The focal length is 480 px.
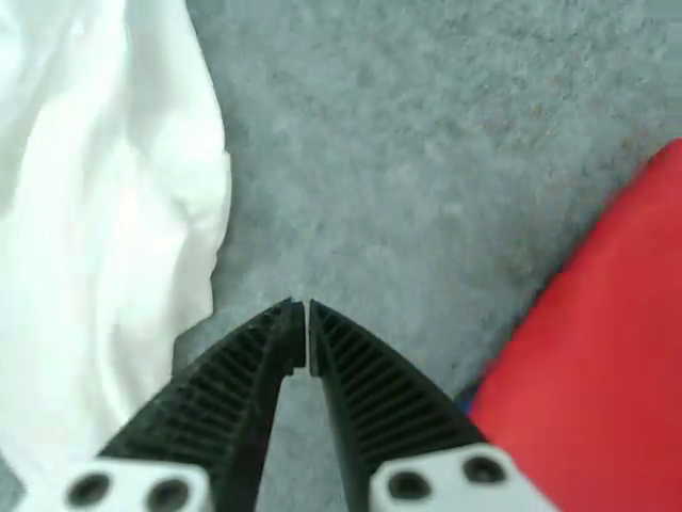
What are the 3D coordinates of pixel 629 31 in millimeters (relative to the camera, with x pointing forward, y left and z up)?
(184, -112, 83)

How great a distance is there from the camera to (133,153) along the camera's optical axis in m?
0.188

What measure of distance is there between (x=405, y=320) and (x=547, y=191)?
81mm

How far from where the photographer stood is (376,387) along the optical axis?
0.100m

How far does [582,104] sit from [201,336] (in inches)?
7.26

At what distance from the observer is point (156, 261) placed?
20.2 cm

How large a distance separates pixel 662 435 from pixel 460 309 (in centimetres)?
8.6

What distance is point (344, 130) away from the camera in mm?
190

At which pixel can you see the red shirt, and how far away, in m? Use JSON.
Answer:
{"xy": [607, 352], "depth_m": 0.173}

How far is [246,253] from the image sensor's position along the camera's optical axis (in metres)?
0.203

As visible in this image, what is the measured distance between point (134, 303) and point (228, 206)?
61 mm

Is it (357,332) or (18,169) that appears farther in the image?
(18,169)

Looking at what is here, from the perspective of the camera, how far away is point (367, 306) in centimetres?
21.3

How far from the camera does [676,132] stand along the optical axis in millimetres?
197

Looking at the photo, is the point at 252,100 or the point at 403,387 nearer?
the point at 403,387

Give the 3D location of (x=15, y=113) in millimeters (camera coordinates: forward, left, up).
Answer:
(182, 120, 51)

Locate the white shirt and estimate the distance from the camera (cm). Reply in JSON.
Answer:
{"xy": [96, 234], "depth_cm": 19.8}

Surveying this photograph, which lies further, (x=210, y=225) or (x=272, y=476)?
(x=272, y=476)

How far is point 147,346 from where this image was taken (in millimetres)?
214
